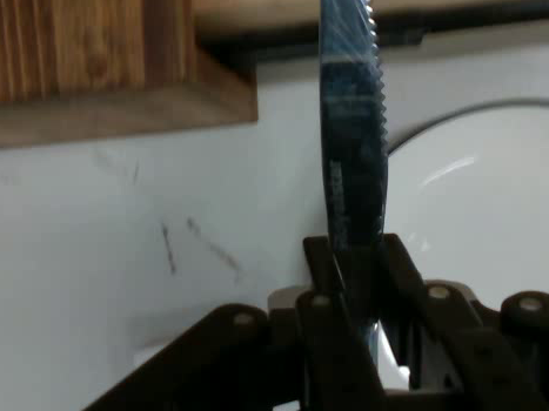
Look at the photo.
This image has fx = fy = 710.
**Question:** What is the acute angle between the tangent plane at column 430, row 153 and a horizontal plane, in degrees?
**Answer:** About 36 degrees.

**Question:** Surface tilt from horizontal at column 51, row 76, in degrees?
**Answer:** About 3 degrees.

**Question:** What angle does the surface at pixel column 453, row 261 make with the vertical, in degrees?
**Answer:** About 86 degrees.

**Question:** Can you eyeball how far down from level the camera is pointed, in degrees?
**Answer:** About 80 degrees.

